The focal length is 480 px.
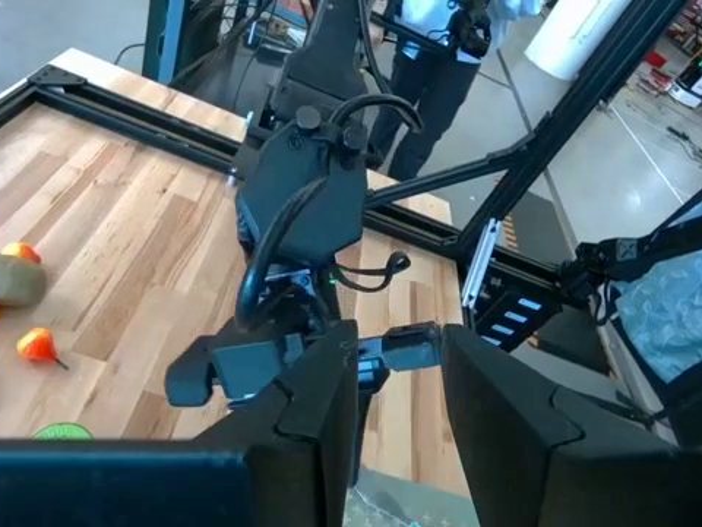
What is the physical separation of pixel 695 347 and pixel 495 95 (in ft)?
9.766

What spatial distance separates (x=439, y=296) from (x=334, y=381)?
71.0 centimetres

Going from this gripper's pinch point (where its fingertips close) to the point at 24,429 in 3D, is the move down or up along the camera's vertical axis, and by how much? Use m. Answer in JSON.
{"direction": "down", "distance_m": 0.129}

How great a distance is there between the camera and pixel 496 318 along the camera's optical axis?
0.921 m

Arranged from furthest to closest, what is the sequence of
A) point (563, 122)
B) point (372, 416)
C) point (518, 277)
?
point (518, 277) > point (563, 122) > point (372, 416)

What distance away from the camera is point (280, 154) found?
23.6cm

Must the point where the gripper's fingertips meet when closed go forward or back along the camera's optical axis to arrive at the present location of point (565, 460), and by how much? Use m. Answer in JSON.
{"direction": "back", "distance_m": 0.054}

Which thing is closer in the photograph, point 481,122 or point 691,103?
point 481,122

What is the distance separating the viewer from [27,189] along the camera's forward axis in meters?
0.597

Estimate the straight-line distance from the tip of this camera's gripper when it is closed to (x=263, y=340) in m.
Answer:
0.152

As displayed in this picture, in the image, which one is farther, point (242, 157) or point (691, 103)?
point (691, 103)

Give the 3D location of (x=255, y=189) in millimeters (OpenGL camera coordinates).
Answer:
(-46, 36, -231)

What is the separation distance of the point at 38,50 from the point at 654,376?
3236mm

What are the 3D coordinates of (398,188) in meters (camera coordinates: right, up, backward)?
(0.077, 0.122, -0.771)

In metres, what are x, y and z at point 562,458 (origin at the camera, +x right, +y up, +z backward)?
(0.025, -0.023, -0.056)

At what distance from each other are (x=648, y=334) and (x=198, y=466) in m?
2.599

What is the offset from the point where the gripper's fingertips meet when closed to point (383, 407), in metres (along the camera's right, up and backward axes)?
(0.030, -0.159, -0.477)

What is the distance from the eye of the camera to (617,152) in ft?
14.661

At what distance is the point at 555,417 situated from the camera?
0.064 meters

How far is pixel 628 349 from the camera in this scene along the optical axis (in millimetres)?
2270

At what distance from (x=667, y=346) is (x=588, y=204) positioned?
1539 millimetres

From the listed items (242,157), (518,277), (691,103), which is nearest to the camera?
(242,157)

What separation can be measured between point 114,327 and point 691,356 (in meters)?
2.295

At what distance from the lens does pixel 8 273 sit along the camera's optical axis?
0.472m

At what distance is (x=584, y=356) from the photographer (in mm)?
2209

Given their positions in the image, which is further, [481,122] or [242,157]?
[481,122]

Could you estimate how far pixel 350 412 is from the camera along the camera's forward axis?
8.6 centimetres
